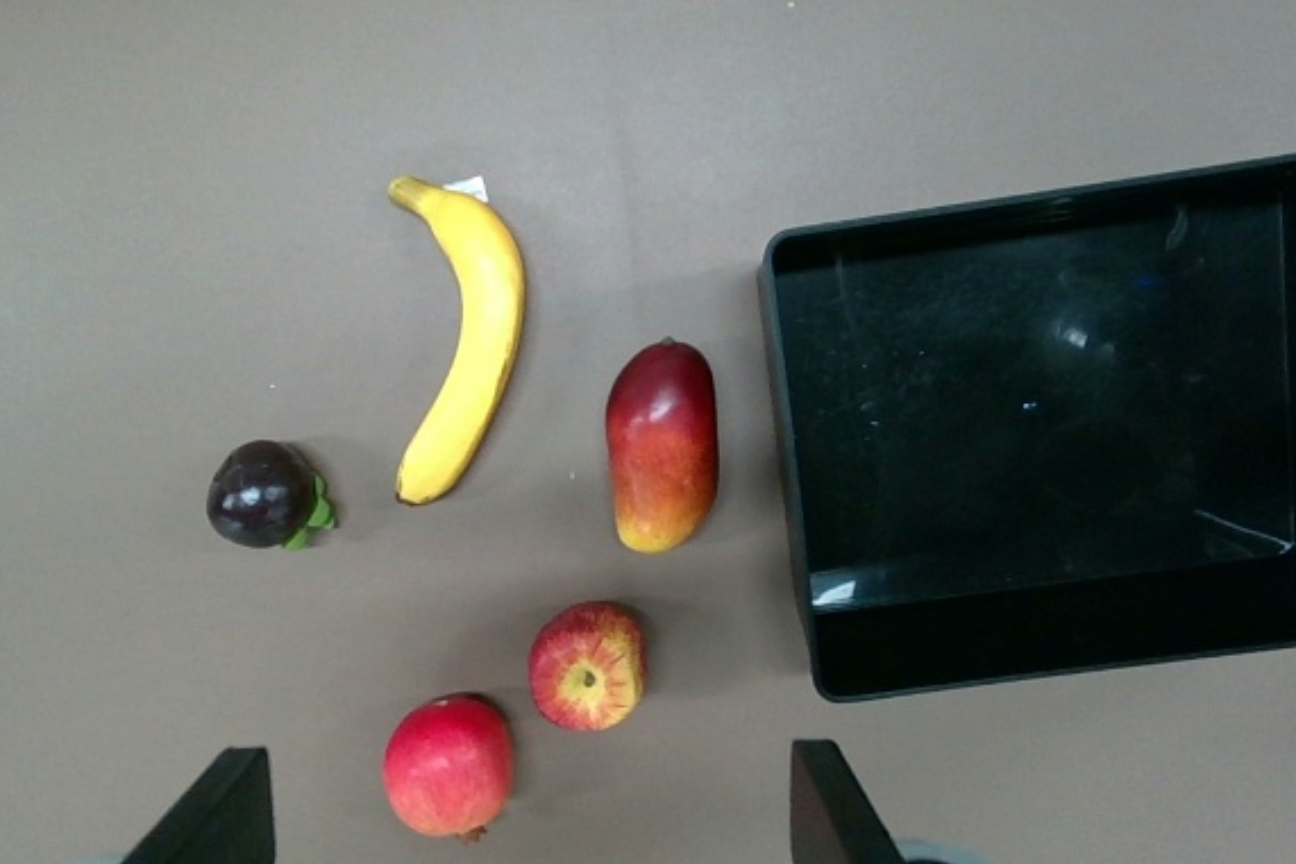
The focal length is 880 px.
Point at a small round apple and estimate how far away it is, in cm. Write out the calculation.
Location: (588, 654)
Opposite edges: (587, 604), (587, 729)
Apparent span = 729 − 604 = 125 px
True span ≈ 7.0 cm
Distance from the camera = focal length × true span / apparent span = 880 × 7.0 / 125 = 49.3 cm
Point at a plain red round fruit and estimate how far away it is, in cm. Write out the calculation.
Location: (445, 756)
Opposite edges: (447, 697), (447, 835)
Apparent span = 835 − 697 = 138 px
True span ≈ 7.7 cm
Distance from the camera = focal length × true span / apparent span = 880 × 7.7 / 138 = 49.1 cm
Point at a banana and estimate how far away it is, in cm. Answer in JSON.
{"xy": [473, 234], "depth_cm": 49.1}
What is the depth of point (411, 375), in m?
0.54
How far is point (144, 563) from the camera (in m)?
0.56
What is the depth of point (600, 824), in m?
0.57
